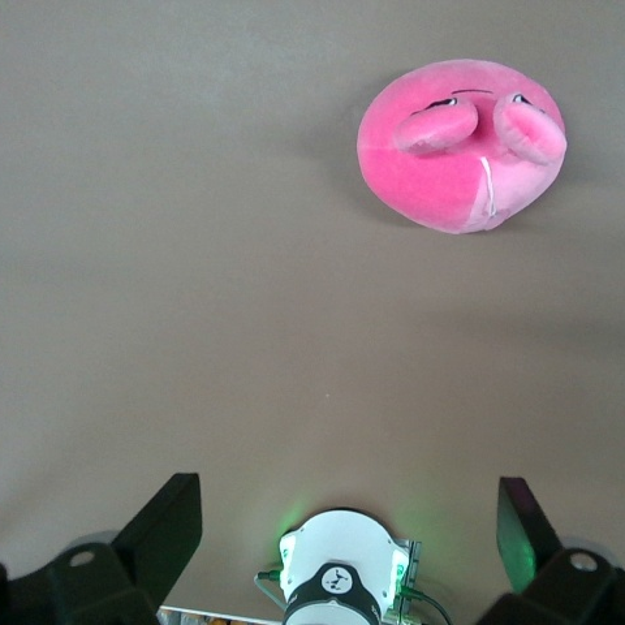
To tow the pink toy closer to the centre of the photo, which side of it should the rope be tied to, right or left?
Left.
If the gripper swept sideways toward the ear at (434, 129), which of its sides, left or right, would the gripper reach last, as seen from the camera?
Right.
